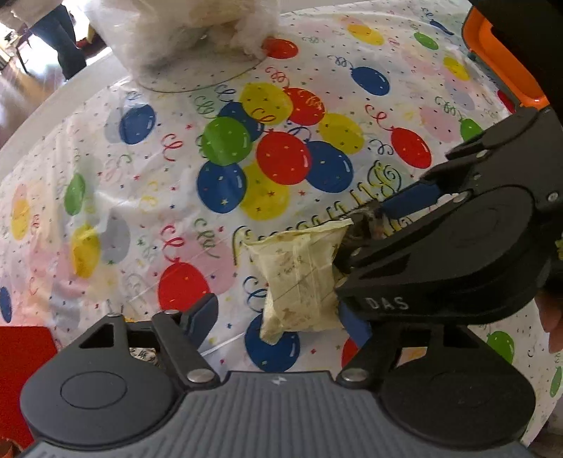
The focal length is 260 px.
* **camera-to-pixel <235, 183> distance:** 20.6 cm.
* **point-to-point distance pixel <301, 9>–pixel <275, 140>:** 25.5 cm.
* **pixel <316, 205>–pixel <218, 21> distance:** 19.1 cm.
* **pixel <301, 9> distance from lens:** 27.7 cm.
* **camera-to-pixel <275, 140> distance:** 21.7 cm.
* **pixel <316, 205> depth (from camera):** 20.2 cm.
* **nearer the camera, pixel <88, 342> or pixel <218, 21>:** Pixel <88, 342>.
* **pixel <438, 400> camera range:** 4.4 cm.
